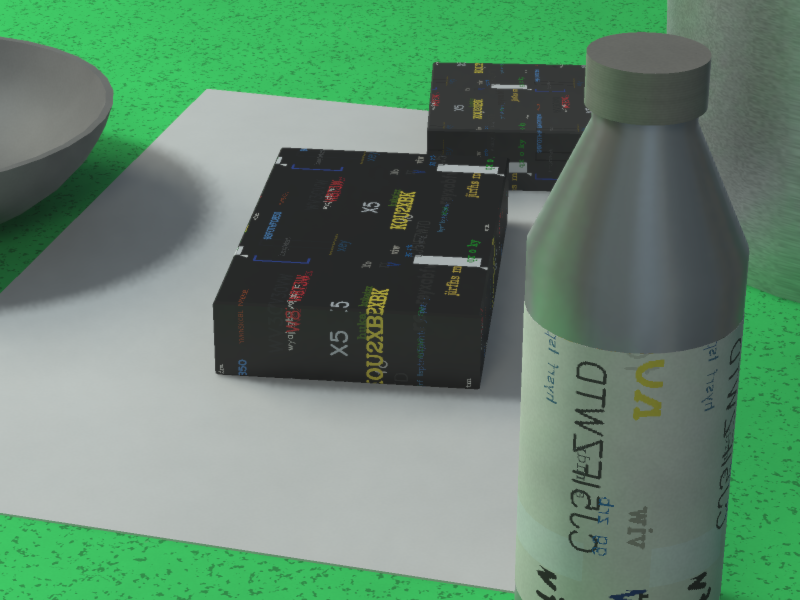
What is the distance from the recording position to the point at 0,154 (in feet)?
2.832

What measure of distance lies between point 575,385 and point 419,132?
40.1 centimetres

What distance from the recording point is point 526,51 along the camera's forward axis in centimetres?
100.3

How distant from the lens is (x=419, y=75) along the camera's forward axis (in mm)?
973

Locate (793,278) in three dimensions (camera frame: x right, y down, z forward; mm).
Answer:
(142, -8, 754)

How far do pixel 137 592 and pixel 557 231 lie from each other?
0.170 meters

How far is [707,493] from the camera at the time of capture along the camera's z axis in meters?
0.534

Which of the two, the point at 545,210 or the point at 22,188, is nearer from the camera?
the point at 545,210

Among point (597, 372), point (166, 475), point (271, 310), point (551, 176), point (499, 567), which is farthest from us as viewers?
point (551, 176)

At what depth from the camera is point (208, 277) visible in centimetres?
77.4

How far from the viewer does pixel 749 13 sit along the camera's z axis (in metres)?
0.728

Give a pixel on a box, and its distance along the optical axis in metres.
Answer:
[509, 116], 0.851 metres

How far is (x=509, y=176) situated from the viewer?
84.5cm

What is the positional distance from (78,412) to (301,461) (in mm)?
80

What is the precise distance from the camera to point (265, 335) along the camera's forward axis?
0.696 meters

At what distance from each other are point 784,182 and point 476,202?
0.112m

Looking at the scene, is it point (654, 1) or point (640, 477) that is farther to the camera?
point (654, 1)

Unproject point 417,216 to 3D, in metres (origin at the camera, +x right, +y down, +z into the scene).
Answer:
(0.006, -0.030, 0.756)
